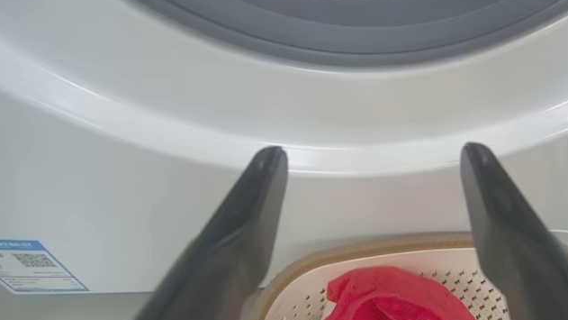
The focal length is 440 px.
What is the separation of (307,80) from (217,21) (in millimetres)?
61

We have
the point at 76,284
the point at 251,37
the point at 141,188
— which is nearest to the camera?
the point at 251,37

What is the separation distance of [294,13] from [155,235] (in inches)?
8.96

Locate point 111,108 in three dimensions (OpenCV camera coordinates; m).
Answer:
(-0.097, -0.030, 0.271)

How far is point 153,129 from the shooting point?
0.923 feet

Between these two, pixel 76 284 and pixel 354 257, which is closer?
pixel 354 257

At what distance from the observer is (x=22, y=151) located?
0.29 meters

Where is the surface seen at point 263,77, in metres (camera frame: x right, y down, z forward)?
(-0.012, -0.047, 0.257)

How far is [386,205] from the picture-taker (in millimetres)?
331

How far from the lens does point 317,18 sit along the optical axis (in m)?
0.23

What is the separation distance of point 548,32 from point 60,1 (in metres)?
0.25

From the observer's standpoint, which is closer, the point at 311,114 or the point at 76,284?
the point at 311,114

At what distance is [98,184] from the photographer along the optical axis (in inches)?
12.61

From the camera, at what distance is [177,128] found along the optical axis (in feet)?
0.93

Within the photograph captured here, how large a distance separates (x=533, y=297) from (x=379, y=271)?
0.30m

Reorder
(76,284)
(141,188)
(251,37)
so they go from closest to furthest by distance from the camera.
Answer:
(251,37), (141,188), (76,284)

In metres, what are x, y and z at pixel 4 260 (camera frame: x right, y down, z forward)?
(-0.232, 0.081, 0.432)

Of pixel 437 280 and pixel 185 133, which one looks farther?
pixel 437 280

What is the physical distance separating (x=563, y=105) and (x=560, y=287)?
0.23 metres

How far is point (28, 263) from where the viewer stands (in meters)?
0.44

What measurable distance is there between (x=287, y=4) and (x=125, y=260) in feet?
0.94

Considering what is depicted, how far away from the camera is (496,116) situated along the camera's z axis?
0.27m

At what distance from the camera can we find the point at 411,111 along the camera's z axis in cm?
27.0
